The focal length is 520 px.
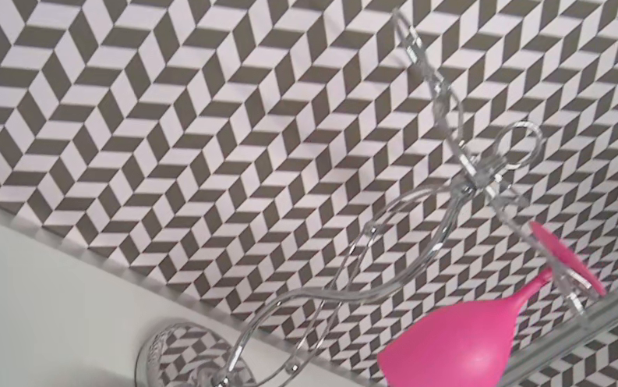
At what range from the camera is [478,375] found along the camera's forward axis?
41.2 cm

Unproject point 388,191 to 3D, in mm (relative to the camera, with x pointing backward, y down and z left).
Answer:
(-601, 0, -87)

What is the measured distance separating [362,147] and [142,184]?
0.227 meters

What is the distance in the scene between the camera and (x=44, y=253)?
0.464 meters

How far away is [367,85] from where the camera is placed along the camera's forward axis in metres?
0.510

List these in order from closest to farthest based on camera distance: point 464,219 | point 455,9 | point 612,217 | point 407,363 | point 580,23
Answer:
point 407,363 < point 455,9 < point 580,23 < point 464,219 < point 612,217

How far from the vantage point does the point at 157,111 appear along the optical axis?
1.516 ft

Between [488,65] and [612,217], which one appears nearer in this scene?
[488,65]

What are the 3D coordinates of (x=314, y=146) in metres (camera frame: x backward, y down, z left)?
(-0.536, -0.042, -0.004)

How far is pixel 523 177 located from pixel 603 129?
0.305ft

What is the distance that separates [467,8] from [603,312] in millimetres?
567

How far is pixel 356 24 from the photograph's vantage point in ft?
1.534

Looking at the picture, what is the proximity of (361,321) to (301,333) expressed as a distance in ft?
0.276

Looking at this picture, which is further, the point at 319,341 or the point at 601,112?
the point at 319,341

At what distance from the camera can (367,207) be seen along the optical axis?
0.608 metres

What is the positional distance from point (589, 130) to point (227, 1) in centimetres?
42.1

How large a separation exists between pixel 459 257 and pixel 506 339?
0.283 meters

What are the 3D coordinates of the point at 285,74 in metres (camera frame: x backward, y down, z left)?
(-0.479, -0.099, 0.022)

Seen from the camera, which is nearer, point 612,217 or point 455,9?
point 455,9

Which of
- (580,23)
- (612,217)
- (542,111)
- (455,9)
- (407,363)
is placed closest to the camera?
(407,363)

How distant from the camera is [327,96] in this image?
1.659ft

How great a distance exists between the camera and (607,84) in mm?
578

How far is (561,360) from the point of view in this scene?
2.856ft
